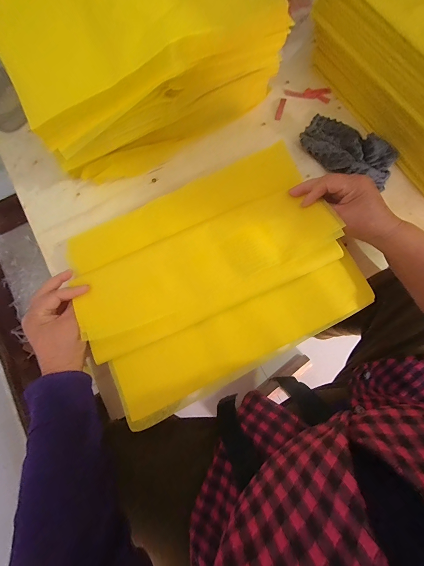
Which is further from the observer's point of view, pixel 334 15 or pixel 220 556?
pixel 334 15

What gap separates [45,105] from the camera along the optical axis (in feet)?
0.963

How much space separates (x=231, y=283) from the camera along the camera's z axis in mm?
335

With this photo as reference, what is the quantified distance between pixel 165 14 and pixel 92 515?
1.888 ft

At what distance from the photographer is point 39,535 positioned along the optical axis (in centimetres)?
22.7

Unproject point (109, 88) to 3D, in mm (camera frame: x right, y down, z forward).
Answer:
(-119, -226, 290)

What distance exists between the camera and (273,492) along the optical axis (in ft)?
0.669

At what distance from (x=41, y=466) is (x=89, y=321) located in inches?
6.11

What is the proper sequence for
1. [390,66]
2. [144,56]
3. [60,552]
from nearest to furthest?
[60,552] → [144,56] → [390,66]

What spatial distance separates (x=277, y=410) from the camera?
307mm

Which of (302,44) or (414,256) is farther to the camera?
(302,44)

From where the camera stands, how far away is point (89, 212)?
41.5 centimetres

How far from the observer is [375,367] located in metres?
0.350

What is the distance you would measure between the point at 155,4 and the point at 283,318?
423 millimetres

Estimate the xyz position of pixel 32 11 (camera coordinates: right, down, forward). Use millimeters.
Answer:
(-221, -334, 307)

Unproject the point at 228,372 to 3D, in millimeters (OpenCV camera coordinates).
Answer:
(22, 118, 327)

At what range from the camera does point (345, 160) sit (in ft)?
1.253

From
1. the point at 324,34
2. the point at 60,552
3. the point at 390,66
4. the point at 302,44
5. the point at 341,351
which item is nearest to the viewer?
the point at 60,552

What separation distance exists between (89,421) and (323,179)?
0.430 metres

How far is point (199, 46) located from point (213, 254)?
10.01 inches

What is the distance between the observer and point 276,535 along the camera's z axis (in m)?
0.177

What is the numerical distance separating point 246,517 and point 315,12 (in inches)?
25.65

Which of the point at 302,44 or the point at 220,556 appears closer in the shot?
the point at 220,556
